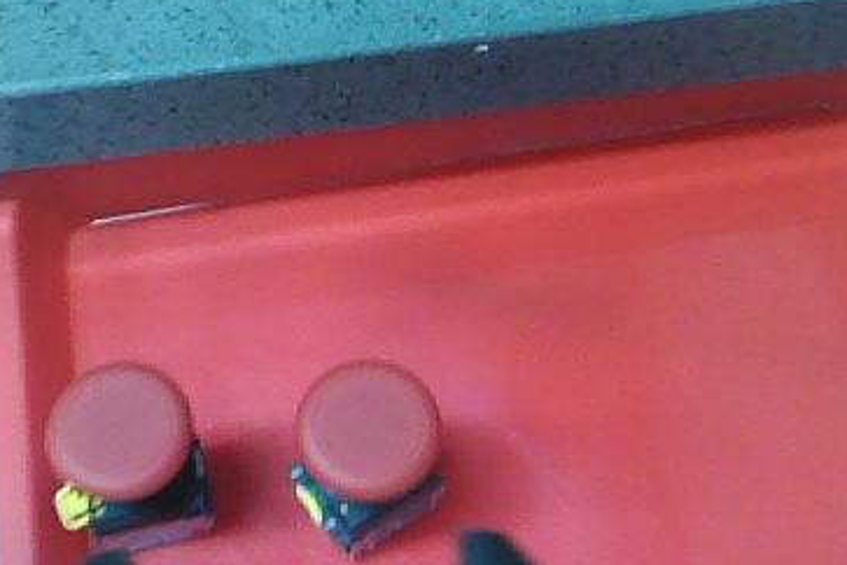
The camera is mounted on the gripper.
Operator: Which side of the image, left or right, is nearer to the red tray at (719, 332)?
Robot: right
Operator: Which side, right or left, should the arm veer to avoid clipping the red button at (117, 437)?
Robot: right
